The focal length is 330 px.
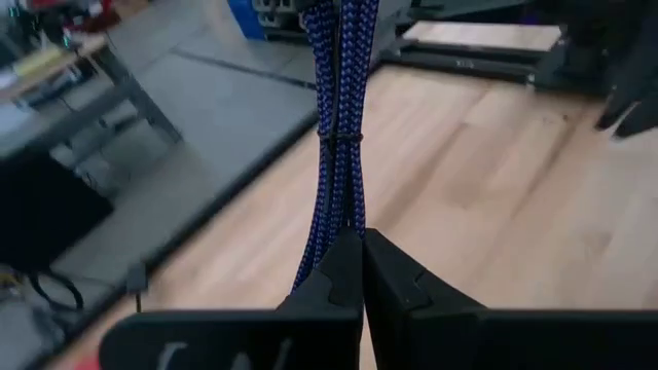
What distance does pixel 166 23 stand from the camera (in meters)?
5.217

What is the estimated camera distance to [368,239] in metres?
0.095

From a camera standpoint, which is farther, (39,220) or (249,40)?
(249,40)

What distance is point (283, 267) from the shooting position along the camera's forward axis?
17.91 inches

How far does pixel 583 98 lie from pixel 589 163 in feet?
0.447

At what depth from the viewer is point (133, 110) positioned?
2971 millimetres

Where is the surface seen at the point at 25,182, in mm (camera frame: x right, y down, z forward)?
(-1769, -33, 1900)

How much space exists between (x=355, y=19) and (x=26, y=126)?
4.195 meters

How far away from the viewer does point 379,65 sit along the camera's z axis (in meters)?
0.733

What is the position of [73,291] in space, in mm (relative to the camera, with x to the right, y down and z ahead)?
(-1395, 558, 1778)

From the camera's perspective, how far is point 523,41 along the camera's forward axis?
0.611 meters

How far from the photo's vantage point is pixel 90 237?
2175mm

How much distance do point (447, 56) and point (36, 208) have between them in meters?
2.412

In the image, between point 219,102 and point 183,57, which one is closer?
point 219,102

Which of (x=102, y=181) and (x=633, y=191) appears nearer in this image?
(x=633, y=191)

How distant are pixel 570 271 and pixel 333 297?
0.371m

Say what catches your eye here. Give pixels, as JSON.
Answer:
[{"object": "thin tie", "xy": [339, 137]}]

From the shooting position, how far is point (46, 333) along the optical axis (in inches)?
18.85
